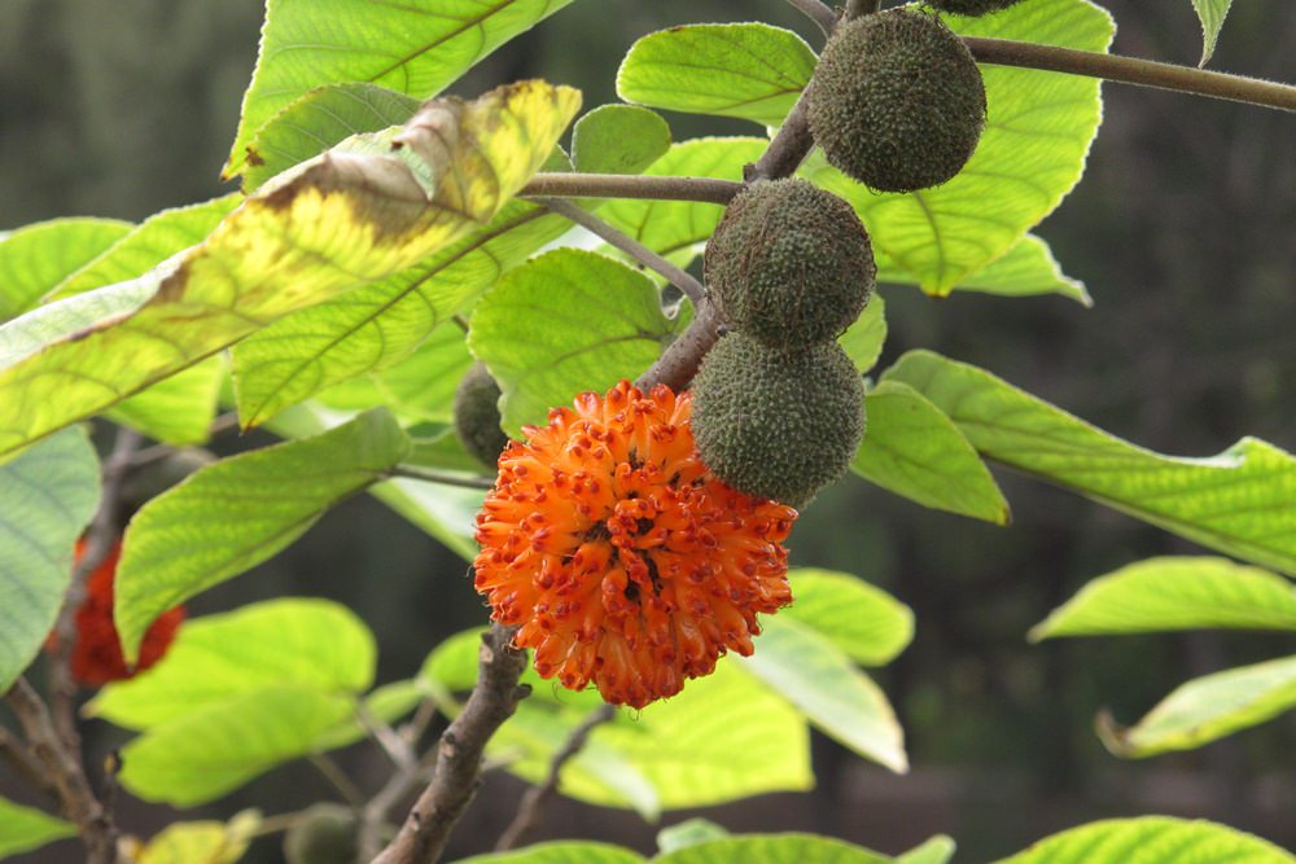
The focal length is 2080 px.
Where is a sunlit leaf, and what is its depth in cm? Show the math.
Location: (243, 514)
Edges: (115, 592), (395, 424)
Size in the image = √((395 − 115)² + (592 − 424)²) = 327 px
Actual size ≈ 4.2 cm
Depth = focal length × actual size ÷ size in the image = 2080 × 4.2 ÷ 327 = 26.7 cm
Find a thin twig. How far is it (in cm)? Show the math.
Location: (633, 188)
Edges: (526, 185), (741, 188)
Size in the image = √((741 − 526)² + (188 − 185)²) = 215 px
Actual size ≈ 2.2 cm
Depth = focal length × actual size ÷ size in the image = 2080 × 2.2 ÷ 215 = 21.3 cm
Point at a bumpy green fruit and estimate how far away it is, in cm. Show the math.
Location: (897, 101)
Edges: (868, 16), (924, 188)
Size in the image = √((924 − 868)² + (188 − 16)²) = 181 px
Actual size ≈ 1.8 cm
Depth = focal length × actual size ÷ size in the image = 2080 × 1.8 ÷ 181 = 20.7 cm
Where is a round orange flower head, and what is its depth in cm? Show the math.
Location: (627, 549)
Edges: (524, 428), (739, 653)
Size in the image = √((739 − 524)² + (653 − 428)²) = 311 px
Actual size ≈ 3.2 cm
Depth = focal length × actual size ÷ size in the image = 2080 × 3.2 ÷ 311 = 21.4 cm
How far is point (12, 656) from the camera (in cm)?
24.4
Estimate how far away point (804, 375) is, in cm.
21.1
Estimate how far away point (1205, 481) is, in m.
0.250
